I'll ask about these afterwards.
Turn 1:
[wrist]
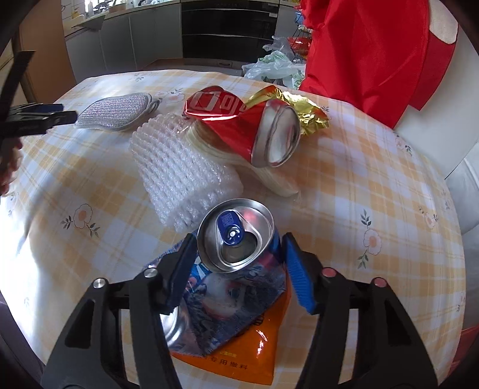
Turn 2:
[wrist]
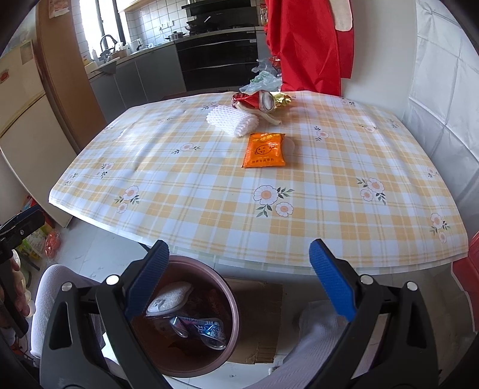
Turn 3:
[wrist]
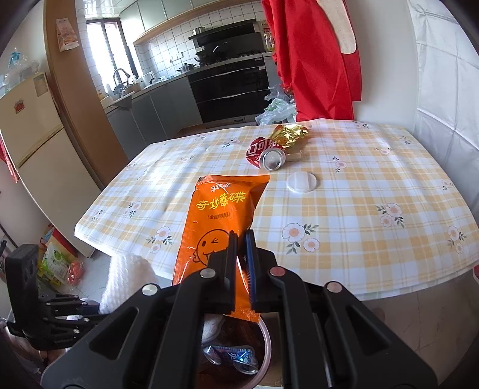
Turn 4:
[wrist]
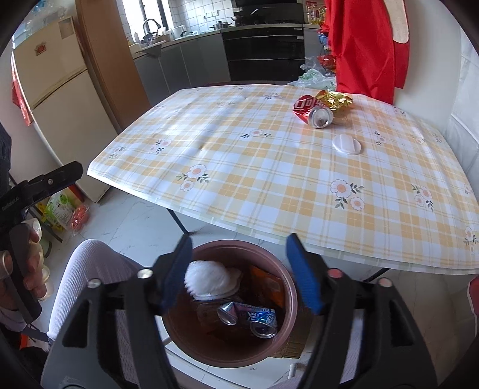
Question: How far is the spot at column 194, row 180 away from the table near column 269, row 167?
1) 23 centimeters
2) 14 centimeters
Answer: 2

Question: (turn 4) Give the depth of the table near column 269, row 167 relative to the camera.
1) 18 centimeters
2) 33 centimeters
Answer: 2

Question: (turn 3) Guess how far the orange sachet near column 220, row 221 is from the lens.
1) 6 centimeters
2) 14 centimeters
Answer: 2

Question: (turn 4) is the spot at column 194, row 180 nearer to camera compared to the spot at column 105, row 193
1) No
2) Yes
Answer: 2

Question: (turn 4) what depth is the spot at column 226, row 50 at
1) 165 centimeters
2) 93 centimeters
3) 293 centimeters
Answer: 1

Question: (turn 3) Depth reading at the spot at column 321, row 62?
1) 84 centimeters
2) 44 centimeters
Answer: 2

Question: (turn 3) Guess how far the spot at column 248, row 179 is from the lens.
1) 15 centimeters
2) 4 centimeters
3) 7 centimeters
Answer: 1

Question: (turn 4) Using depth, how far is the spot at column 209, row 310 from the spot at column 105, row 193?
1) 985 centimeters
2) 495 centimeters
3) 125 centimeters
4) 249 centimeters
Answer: 3

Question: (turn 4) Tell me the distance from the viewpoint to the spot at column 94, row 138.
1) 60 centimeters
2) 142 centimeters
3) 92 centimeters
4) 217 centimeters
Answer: 3

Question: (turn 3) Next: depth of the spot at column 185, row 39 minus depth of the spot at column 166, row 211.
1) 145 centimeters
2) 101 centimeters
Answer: 1

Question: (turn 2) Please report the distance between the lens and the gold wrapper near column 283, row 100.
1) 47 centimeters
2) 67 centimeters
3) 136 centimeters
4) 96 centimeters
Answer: 1

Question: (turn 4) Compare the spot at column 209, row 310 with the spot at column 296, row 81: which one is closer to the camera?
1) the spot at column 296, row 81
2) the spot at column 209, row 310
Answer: 2

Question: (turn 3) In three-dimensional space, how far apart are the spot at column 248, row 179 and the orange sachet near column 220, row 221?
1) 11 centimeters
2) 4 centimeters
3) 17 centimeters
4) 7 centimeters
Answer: 2

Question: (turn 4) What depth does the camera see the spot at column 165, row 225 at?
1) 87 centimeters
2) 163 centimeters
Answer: 1

